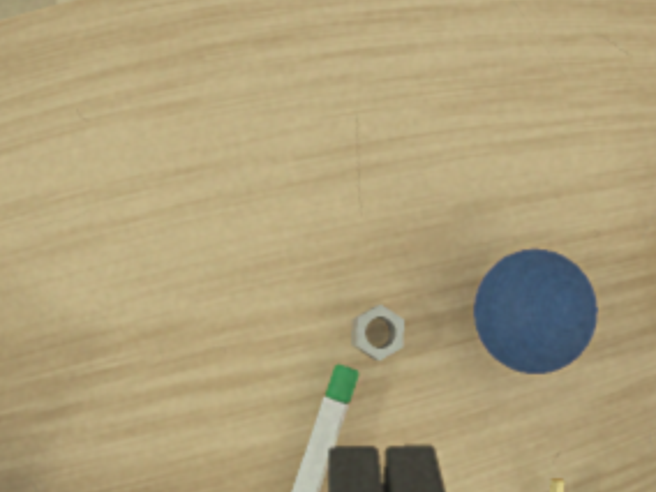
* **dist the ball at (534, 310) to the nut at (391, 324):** 50 mm.
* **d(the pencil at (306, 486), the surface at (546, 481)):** 96 mm.
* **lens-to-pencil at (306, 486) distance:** 198 mm.
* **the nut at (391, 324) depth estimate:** 214 mm.
